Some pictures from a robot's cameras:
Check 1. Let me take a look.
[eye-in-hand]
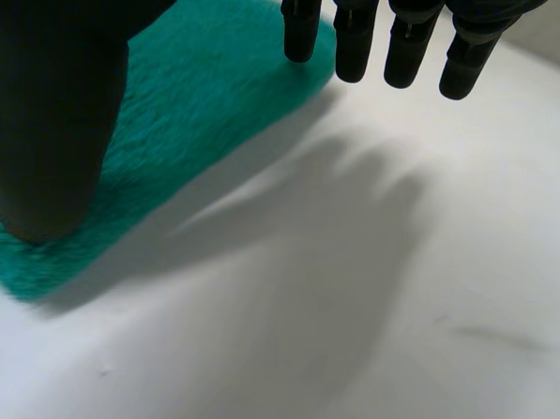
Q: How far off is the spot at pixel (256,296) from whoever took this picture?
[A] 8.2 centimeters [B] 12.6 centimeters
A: B
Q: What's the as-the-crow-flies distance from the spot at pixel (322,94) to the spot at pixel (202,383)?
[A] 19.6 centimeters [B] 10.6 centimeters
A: A
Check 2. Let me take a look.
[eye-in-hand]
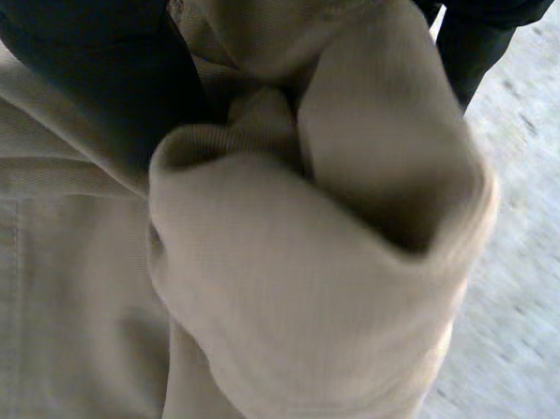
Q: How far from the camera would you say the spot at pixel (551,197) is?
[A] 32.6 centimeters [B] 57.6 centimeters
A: B
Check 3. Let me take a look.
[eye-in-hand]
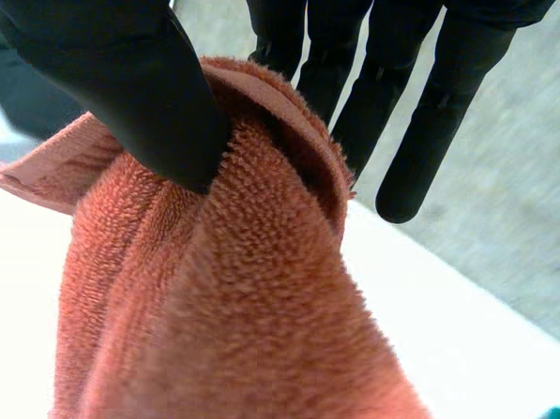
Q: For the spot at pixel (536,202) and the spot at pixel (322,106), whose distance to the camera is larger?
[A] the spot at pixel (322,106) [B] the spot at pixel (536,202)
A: B
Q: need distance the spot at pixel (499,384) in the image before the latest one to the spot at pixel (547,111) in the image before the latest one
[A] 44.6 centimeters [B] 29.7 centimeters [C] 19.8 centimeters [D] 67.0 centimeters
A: A
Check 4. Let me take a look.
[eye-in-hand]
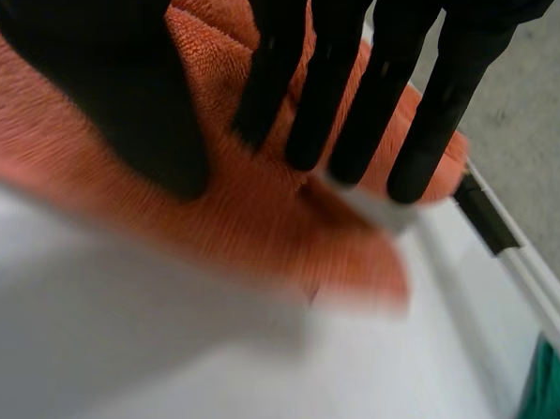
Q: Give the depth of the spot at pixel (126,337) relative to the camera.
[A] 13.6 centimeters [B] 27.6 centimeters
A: A
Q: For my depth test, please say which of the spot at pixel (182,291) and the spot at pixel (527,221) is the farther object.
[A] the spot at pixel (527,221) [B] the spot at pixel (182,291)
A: A
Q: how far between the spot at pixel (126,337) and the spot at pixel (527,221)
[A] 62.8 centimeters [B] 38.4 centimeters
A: A
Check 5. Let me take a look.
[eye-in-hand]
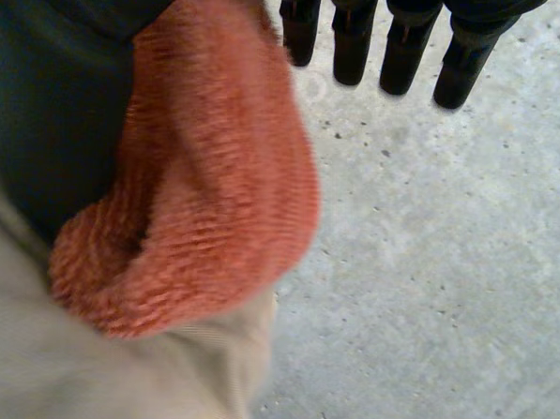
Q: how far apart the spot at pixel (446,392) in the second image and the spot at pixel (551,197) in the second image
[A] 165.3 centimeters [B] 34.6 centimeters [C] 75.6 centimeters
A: B
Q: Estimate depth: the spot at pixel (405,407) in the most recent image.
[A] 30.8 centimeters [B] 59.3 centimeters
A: B
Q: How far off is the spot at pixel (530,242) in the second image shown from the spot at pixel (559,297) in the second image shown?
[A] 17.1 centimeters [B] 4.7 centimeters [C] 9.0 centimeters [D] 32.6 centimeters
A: C
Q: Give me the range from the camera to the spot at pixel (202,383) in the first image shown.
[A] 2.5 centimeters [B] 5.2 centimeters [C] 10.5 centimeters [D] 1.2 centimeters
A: C
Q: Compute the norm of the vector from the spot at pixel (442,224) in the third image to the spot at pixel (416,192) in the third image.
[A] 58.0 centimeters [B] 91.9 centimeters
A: A
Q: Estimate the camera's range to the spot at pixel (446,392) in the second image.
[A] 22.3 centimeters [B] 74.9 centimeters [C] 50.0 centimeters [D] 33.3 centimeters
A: C
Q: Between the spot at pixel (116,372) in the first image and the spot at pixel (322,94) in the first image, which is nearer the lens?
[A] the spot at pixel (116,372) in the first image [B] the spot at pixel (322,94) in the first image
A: A
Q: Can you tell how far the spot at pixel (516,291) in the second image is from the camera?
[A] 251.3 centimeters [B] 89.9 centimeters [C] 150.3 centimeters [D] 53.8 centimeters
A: D
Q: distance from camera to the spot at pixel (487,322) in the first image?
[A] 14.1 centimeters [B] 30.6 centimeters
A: A
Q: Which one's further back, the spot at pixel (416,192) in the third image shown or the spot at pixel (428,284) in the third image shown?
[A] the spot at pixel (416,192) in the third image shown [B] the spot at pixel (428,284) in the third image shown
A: B
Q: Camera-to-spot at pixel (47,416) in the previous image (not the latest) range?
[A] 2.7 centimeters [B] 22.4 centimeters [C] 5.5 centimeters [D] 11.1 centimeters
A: D
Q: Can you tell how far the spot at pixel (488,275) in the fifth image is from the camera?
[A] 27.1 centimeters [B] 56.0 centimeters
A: B
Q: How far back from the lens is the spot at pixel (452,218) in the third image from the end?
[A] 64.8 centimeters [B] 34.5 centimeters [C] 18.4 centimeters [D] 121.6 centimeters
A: A
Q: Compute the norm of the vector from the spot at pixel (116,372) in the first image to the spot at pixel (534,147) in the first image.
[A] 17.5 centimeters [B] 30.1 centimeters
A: B
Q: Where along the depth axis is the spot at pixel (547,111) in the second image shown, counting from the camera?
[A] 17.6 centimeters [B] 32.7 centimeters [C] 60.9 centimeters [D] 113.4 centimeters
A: C
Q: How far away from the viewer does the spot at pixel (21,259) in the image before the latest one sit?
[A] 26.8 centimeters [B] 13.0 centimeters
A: B
